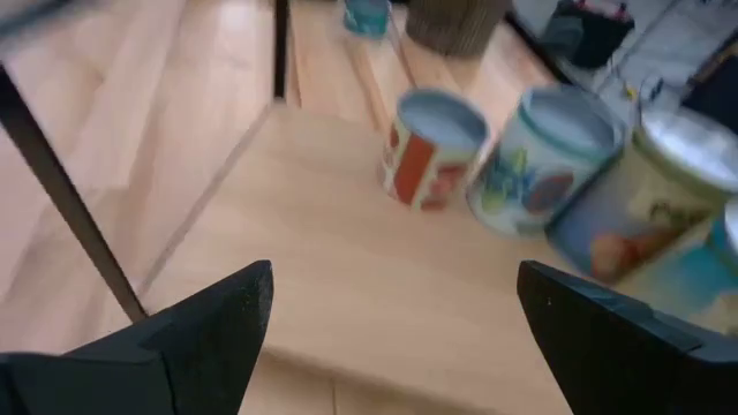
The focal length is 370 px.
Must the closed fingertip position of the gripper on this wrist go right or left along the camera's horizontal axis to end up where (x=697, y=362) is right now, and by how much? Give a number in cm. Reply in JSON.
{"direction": "right", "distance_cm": 4.0}

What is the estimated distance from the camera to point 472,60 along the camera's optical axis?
1.765 ft

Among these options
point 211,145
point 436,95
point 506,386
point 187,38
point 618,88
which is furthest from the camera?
point 618,88

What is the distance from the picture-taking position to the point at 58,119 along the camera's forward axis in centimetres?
30.4

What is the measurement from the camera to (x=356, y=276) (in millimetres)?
219

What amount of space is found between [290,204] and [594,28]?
2.858 meters

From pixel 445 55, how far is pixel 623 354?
1.708 ft

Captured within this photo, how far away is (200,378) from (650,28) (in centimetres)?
447.9

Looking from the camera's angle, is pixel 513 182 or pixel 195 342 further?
pixel 513 182

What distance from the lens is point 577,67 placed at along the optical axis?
8.451ft

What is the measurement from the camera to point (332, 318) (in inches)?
7.78

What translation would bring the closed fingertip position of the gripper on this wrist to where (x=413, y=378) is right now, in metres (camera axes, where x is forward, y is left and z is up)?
(0.077, -0.013, -0.065)

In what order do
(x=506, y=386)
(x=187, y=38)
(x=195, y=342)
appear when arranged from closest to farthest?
(x=195, y=342), (x=506, y=386), (x=187, y=38)

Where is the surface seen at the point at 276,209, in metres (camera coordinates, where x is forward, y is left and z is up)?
(0.239, 0.057, 0.001)

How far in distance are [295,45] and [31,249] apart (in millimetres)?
347

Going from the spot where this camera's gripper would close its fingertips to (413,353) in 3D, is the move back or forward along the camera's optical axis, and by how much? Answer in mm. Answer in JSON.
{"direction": "forward", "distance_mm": 85}

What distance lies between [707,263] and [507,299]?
97 millimetres

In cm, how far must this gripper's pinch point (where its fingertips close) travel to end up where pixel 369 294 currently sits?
10.8

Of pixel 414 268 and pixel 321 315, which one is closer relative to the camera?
pixel 321 315

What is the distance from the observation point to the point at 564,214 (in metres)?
0.256

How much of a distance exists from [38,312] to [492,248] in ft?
0.907

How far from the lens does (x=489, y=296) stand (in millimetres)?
229

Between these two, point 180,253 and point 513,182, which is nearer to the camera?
point 180,253

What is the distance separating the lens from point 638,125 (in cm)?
20.6

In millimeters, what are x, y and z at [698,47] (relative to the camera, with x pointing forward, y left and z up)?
(3130, -2805, 1375)

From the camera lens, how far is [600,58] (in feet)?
8.215

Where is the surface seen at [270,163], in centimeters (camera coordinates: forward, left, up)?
(26.5, 6.8, 3.4)
